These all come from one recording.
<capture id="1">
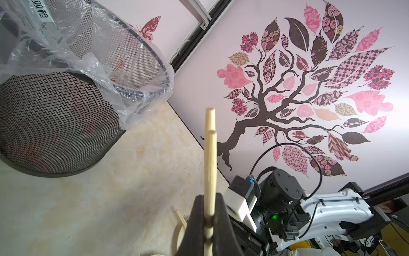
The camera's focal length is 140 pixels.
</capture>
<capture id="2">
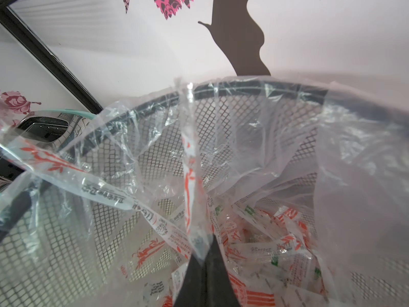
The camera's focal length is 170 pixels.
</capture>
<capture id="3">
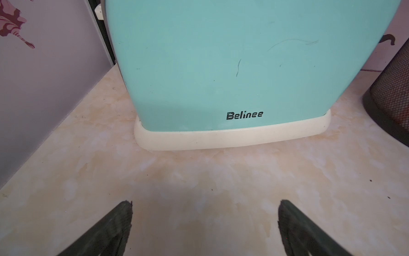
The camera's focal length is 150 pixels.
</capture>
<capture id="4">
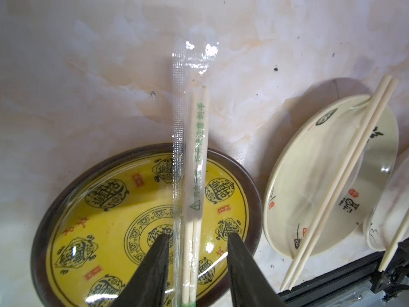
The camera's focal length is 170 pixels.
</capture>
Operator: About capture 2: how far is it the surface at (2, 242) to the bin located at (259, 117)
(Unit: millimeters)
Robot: About 157 mm.
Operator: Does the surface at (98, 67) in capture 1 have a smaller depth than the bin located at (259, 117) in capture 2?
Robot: Nope.
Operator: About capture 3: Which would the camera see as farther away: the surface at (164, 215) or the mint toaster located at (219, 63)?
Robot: The surface at (164, 215).
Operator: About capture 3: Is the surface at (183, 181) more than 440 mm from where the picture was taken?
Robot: Nope.
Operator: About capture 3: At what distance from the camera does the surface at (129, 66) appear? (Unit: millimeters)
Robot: About 127 mm.
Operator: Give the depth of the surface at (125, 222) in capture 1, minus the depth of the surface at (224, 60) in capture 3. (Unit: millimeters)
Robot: 207 mm.
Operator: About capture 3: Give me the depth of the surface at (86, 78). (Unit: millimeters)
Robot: About 346 mm.
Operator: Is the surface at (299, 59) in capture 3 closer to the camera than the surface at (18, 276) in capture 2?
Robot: Nope.
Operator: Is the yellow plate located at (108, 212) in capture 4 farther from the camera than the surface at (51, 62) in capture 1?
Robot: Nope.
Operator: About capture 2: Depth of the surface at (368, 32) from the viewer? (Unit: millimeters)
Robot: About 141 mm.
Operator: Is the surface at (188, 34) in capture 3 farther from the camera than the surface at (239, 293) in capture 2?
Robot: Nope.
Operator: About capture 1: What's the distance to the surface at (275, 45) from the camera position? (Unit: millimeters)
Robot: About 647 mm.
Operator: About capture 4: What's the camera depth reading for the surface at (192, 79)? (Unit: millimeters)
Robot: About 103 mm.
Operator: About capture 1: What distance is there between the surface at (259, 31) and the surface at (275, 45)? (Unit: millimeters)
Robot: About 93 mm.
